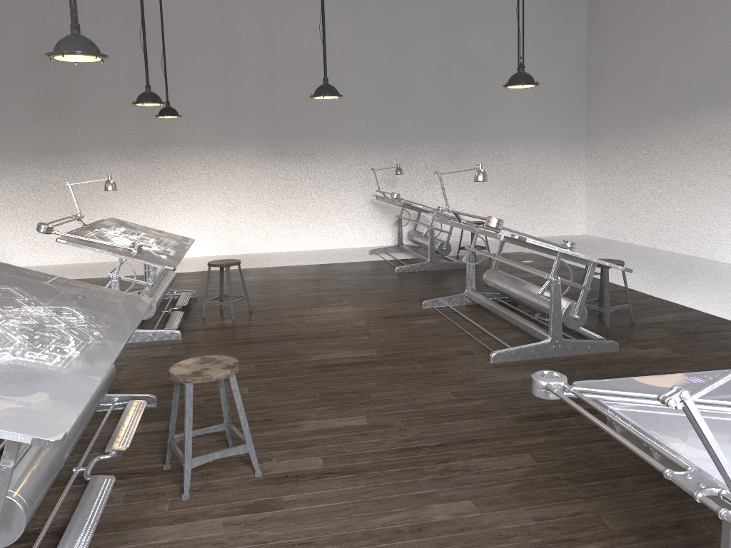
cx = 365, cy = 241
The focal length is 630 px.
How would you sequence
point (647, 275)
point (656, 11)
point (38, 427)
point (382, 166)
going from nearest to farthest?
point (38, 427)
point (647, 275)
point (656, 11)
point (382, 166)

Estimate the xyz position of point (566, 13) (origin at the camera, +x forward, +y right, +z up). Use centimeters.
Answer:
(1085, 345, 390)

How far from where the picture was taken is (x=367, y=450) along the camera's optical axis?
3.13m

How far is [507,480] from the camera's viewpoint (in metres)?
2.80

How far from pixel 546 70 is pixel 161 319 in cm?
795

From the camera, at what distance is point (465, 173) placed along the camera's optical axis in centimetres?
1085

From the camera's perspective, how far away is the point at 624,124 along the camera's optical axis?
10024mm

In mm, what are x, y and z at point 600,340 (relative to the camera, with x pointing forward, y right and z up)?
(4583, 1700, -718)

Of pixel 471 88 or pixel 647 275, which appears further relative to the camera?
pixel 471 88

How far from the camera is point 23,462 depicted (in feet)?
7.67

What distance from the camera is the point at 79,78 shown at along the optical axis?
954cm

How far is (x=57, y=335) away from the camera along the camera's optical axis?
2.78 metres

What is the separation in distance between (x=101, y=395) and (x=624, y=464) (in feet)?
8.51

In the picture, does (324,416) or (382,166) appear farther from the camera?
(382,166)

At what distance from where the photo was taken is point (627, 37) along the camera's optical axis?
32.2 feet

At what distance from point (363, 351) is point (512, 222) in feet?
22.8

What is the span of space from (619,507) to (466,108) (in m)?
8.84

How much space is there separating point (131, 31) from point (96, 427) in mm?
7676

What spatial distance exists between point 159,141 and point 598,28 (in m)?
7.44

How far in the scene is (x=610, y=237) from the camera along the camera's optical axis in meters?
10.6

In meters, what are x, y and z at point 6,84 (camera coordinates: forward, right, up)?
(9.36, -5.32, 2.32)

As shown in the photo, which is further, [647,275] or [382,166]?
[382,166]

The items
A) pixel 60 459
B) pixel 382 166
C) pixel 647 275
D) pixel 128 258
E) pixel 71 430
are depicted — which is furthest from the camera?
pixel 382 166
